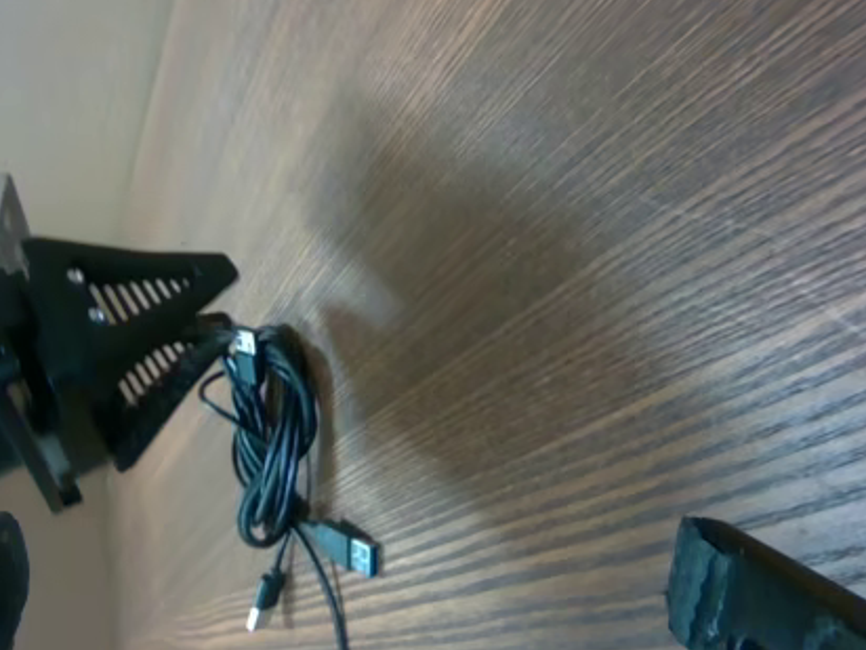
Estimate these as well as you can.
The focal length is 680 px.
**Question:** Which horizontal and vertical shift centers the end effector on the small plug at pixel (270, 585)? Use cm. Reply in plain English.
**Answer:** Translate 4.7 centimetres left and 20.9 centimetres down.

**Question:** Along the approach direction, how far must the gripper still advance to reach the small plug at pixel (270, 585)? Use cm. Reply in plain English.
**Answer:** That'd be 18.6 centimetres.

